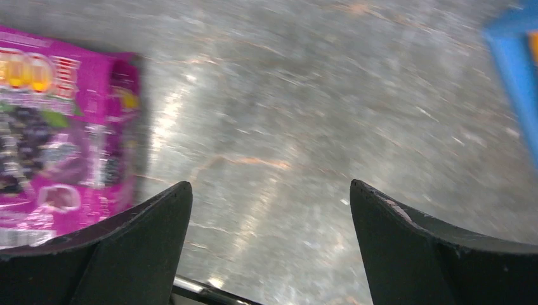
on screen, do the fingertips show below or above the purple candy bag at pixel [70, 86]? The fingertips appear below the purple candy bag at pixel [70, 86] in the image.
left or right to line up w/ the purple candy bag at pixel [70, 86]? My answer: left.
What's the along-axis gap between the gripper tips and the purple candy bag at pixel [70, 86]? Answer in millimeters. Roughly 77 mm.
